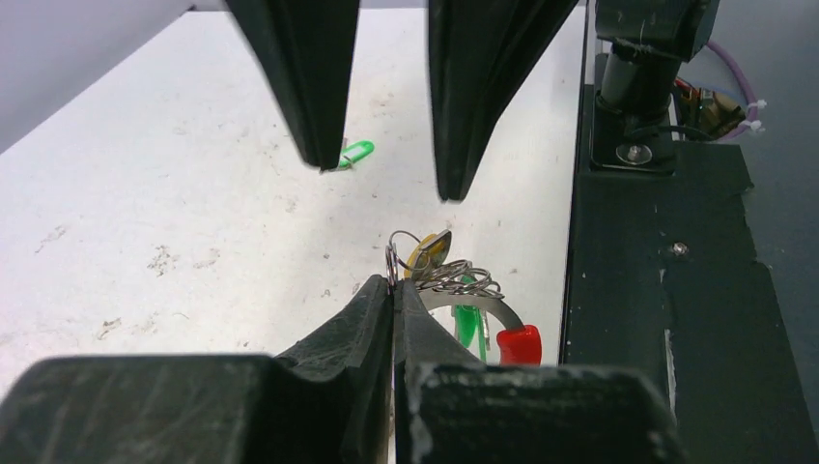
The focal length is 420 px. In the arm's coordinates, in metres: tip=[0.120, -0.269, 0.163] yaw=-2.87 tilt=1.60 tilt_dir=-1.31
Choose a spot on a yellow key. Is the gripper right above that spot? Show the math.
Yellow key: at (430, 249)
Going straight down, the gripper lands at: (428, 422)
Gap right in the picture ≈ 0.014 m
Gap up in the picture ≈ 0.017 m
Picture right, in the arm's axes = (cos(yaw), sin(yaw)) = (cos(-2.87), sin(-2.87)) = (-0.963, -0.268)
Picture up, in the arm's axes = (-sin(yaw), cos(yaw)) = (0.268, -0.963)
Move = gap right × picture right + gap up × picture up = 0.014 × (-0.963, -0.268) + 0.017 × (0.268, -0.963) = (-0.009, -0.020) m
New position = tip + move = (0.120, -0.269) + (-0.009, -0.020) = (0.111, -0.289) m
Distance to move = √((-0.009)² + (-0.020)²) = 0.022 m
Lined up (within 0.02 m)? 0.022 ≥ 0.02, so no
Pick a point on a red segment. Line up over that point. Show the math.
Red segment: at (518, 342)
Going straight down, the gripper lands at: (428, 422)
Gap right in the picture ≈ 0.046 m
Gap up in the picture ≈ -0.006 m (measured parallel to the ground, though from here the point appears above the landing spot)
Picture right, in the arm's axes = (cos(yaw), sin(yaw)) = (cos(-2.87), sin(-2.87)) = (-0.963, -0.268)
Picture up, in the arm's axes = (-sin(yaw), cos(yaw)) = (0.268, -0.963)
Move = gap right × picture right + gap up × picture up = 0.046 × (-0.963, -0.268) + (-0.006) × (0.268, -0.963) = (-0.046, -0.007) m
New position = tip + move = (0.120, -0.269) + (-0.046, -0.007) = (0.074, -0.276) m
Distance to move = √((-0.046)² + (-0.007)²) = 0.047 m
Already lined up (within 0.02 m)? 0.047 ≥ 0.02, so no
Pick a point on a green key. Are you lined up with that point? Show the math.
Green key: at (468, 324)
Going straight down, the gripper lands at: (428, 422)
Gap right in the picture ≈ 0.027 m
Gap up in the picture ≈ 0.004 m
Picture right, in the arm's axes = (cos(yaw), sin(yaw)) = (cos(-2.87), sin(-2.87)) = (-0.963, -0.268)
Picture up, in the arm's axes = (-sin(yaw), cos(yaw)) = (0.268, -0.963)
Move = gap right × picture right + gap up × picture up = 0.027 × (-0.963, -0.268) + 0.004 × (0.268, -0.963) = (-0.025, -0.011) m
New position = tip + move = (0.120, -0.269) + (-0.025, -0.011) = (0.095, -0.280) m
Distance to move = √((-0.025)² + (-0.011)²) = 0.027 m
Lined up (within 0.02 m)? 0.027 ≥ 0.02, so no
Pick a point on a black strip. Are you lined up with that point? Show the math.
Black strip: at (667, 320)
Going straight down, the gripper lands at: (428, 422)
Gap right in the picture ≈ 0.167 m
Gap up in the picture ≈ 0.060 m
Picture right, in the arm's axes = (cos(yaw), sin(yaw)) = (cos(-2.87), sin(-2.87)) = (-0.963, -0.268)
Picture up, in the arm's axes = (-sin(yaw), cos(yaw)) = (0.268, -0.963)
Move = gap right × picture right + gap up × picture up = 0.167 × (-0.963, -0.268) + 0.060 × (0.268, -0.963) = (-0.145, -0.103) m
New position = tip + move = (0.120, -0.269) + (-0.145, -0.103) = (-0.025, -0.372) m
Distance to move = √((-0.145)² + (-0.103)²) = 0.178 m
Lined up (within 0.02 m)? 0.178 ≥ 0.02, so no
